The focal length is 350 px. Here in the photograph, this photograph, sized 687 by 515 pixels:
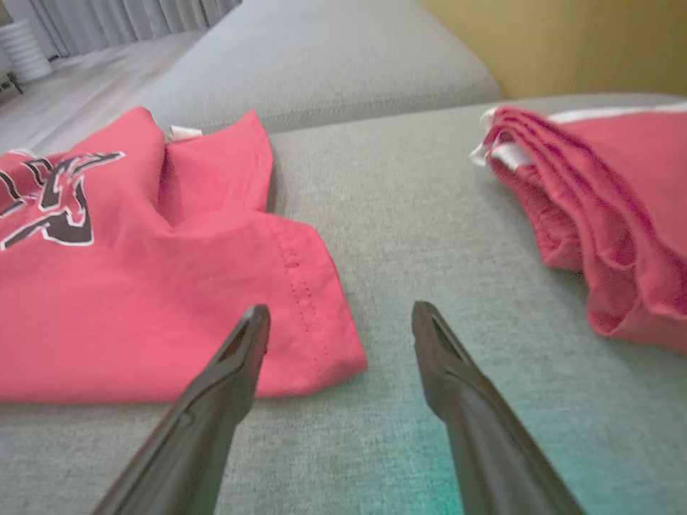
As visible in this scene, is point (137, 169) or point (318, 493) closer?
point (318, 493)

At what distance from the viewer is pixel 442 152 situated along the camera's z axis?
0.249 metres

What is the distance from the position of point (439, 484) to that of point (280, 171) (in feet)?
0.681

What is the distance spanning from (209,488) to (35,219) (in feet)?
0.797

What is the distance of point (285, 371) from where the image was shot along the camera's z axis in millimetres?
122

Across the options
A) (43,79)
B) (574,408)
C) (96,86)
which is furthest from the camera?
(43,79)

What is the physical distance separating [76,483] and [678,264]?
20.3cm

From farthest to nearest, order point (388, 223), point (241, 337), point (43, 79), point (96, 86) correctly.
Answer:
1. point (43, 79)
2. point (96, 86)
3. point (388, 223)
4. point (241, 337)

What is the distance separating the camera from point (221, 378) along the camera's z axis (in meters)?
0.077

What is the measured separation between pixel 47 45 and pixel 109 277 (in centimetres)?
405.3

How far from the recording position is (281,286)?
135 millimetres

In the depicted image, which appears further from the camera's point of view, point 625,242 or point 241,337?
point 625,242

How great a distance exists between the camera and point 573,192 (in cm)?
13.4

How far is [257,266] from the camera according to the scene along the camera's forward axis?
0.456ft

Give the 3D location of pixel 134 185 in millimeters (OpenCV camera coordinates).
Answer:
(-111, -38, 187)

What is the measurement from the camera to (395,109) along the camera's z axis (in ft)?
1.526

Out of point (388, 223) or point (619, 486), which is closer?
point (619, 486)

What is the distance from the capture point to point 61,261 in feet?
0.602

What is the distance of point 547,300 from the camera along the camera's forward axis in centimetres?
14.6

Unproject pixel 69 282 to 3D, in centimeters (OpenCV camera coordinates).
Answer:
(-13.7, 1.2, 17.0)

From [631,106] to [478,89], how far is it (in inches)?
7.81

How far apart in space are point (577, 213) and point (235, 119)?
44.3 cm

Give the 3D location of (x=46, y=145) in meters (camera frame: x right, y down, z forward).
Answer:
(-1.267, -0.479, 1.480)
